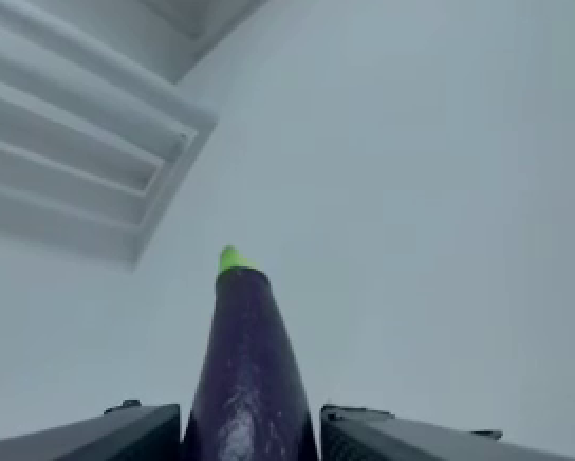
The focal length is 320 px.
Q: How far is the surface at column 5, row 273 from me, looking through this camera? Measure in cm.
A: 84.7 centimetres
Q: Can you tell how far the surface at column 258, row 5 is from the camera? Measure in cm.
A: 153.0 centimetres
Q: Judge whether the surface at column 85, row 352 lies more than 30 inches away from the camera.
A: Yes
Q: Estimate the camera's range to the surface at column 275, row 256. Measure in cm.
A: 77.3 centimetres
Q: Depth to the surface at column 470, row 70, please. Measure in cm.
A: 59.3 centimetres
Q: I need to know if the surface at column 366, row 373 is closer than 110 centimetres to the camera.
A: Yes
